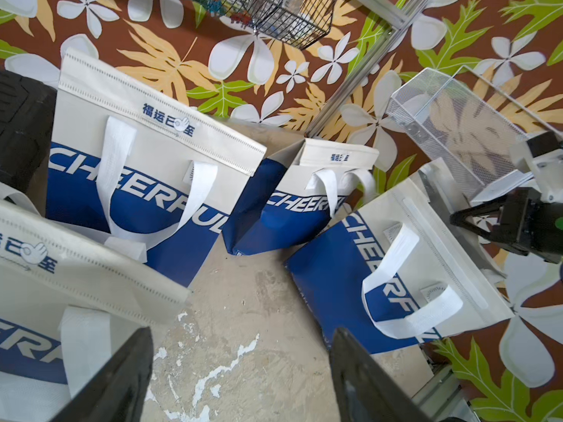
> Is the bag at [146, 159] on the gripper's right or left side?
left
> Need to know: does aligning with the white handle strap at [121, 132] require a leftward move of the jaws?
yep
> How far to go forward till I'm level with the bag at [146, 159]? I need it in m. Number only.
0.196
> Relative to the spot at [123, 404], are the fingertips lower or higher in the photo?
higher
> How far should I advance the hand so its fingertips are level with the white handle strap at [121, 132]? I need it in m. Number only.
0.177
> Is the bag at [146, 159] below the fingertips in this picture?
nope
